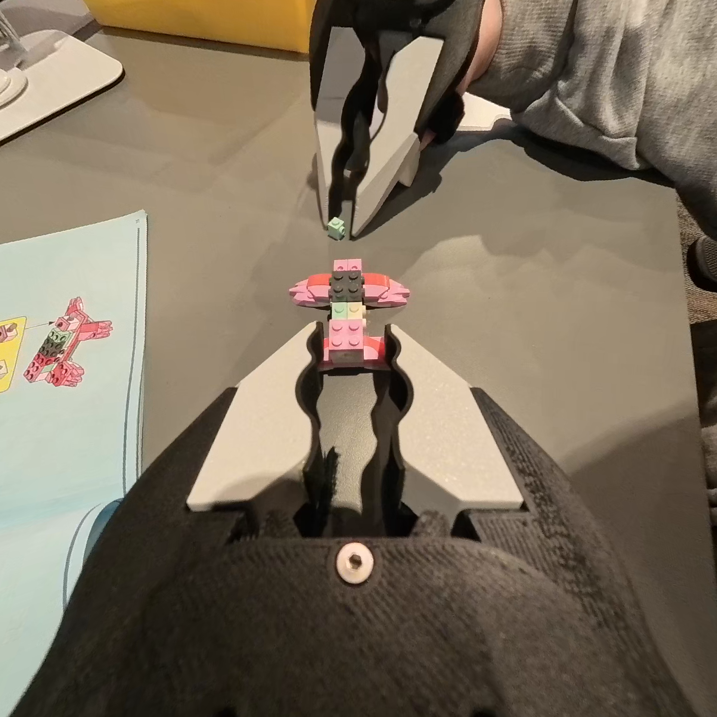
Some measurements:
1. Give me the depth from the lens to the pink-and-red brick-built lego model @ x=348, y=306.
6.1 inches.
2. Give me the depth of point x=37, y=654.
4.0 inches.
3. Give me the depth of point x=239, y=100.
10.8 inches.
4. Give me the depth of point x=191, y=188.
9.0 inches.
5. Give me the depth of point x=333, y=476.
5.7 inches.
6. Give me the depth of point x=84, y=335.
7.0 inches.
